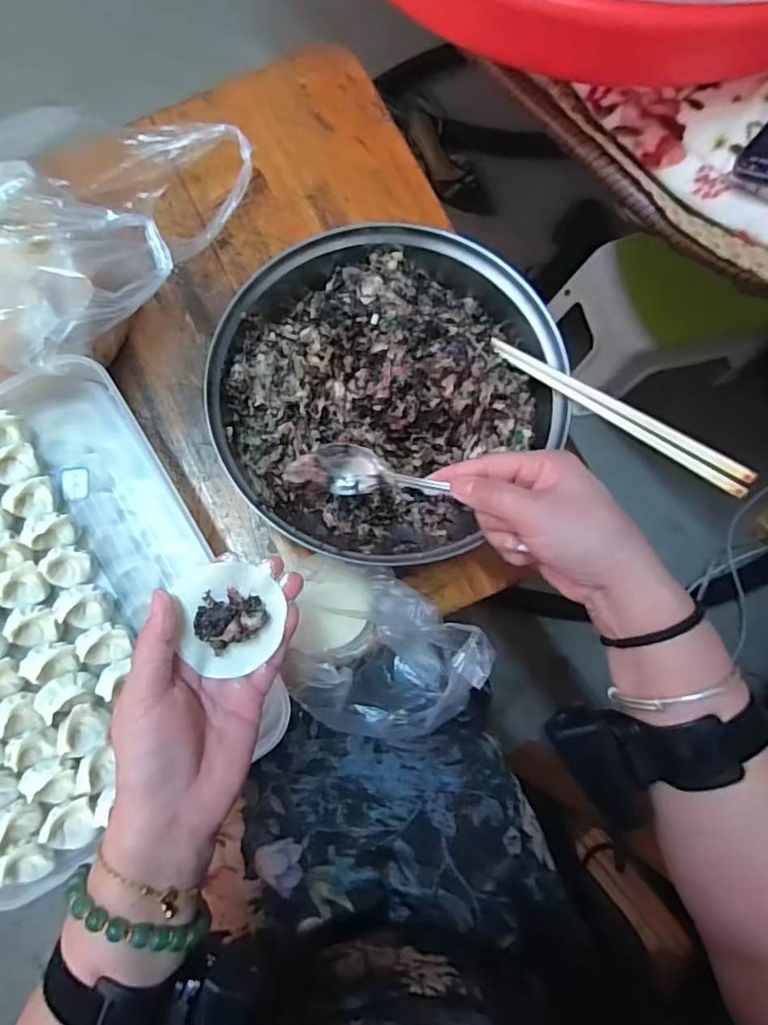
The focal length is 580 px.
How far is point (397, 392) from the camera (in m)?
0.422
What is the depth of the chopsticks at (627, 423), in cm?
41.1
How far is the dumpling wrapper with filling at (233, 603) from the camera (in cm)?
34.7
